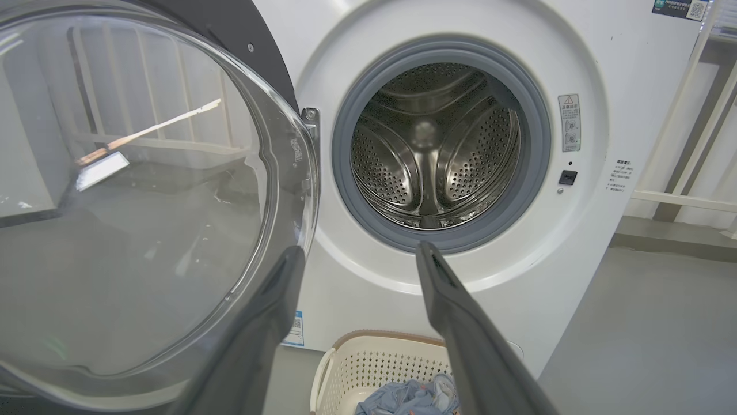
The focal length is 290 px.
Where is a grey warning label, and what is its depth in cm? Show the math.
Position in the image: (566, 100)
Endpoints: (568, 95), (573, 151)
Apparent span = √((573 - 568)² + (151 - 95)²) = 56 px
Physical span ≈ 7.9 cm
Distance from the camera = focal length × physical span / apparent span = 290 × 7.9 / 56 = 40.9 cm
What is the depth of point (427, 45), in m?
0.37
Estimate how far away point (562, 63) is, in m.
0.36
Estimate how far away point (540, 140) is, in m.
0.40
